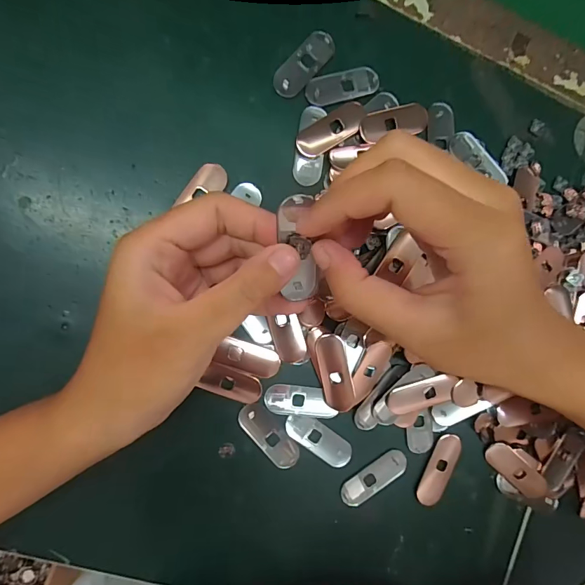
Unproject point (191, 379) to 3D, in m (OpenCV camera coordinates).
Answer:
(-0.042, 0.036, 0.164)

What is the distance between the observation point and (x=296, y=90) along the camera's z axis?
0.254 meters

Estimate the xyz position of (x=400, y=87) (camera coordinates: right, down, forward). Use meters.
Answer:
(0.072, -0.138, 0.267)

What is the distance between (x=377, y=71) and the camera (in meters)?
0.263

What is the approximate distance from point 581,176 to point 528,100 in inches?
2.72

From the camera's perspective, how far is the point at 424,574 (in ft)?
0.902

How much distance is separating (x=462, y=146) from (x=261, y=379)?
0.672ft

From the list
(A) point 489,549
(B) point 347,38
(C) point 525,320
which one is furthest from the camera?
(A) point 489,549

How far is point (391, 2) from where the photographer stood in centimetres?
26.8

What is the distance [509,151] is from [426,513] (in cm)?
26.0

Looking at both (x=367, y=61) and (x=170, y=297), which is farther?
(x=367, y=61)

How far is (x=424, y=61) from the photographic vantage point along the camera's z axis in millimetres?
269

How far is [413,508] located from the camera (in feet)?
0.891

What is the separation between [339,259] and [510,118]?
8.28 inches

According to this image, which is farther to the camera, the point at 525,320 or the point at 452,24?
the point at 452,24

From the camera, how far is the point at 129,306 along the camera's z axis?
0.525 ft

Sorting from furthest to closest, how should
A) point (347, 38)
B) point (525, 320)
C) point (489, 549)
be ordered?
point (489, 549), point (347, 38), point (525, 320)

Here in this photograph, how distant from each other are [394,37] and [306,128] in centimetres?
8.9

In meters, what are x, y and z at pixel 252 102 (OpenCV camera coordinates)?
(-0.025, -0.121, 0.254)

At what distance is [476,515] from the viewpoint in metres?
0.283

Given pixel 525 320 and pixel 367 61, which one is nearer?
pixel 525 320

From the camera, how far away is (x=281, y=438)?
0.838 feet

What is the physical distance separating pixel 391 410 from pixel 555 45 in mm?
289
